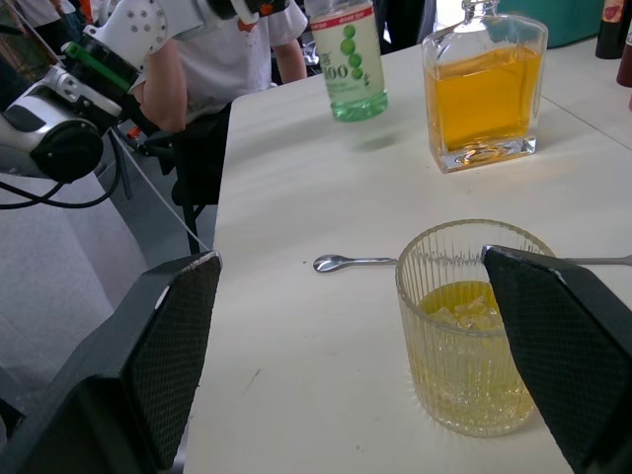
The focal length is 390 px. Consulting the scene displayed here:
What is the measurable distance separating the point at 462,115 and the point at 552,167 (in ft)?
0.308

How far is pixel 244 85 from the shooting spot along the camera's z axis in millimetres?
1027

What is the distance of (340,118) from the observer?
1.450 ft

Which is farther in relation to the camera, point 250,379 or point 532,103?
point 532,103

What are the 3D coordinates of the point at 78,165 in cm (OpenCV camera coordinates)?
(-22.7, -6.7, 36.5)

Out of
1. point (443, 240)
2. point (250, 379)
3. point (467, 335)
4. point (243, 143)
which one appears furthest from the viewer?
point (243, 143)

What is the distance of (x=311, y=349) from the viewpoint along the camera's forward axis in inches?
10.17

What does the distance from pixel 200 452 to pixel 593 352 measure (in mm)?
222

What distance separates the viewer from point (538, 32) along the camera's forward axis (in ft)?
0.988

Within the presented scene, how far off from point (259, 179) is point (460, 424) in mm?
323

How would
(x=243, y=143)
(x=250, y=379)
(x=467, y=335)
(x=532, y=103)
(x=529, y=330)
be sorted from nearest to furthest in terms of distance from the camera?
(x=529, y=330)
(x=467, y=335)
(x=250, y=379)
(x=532, y=103)
(x=243, y=143)

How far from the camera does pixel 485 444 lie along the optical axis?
19.4cm

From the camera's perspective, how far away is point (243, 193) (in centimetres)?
42.6

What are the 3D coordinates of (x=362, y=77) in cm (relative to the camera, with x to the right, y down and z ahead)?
(5.0, -16.9, 41.0)

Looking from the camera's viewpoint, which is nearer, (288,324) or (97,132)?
(288,324)

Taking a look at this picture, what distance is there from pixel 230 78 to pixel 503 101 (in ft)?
2.738

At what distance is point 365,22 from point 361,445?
37.5 cm

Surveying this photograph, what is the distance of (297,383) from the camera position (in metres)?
0.242

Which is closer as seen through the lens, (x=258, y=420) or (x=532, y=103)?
(x=258, y=420)

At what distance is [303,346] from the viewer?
261 mm

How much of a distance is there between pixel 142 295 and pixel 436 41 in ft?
1.123

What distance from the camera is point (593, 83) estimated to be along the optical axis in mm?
428

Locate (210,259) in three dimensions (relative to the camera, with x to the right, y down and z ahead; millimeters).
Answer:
(-26, 6, 95)
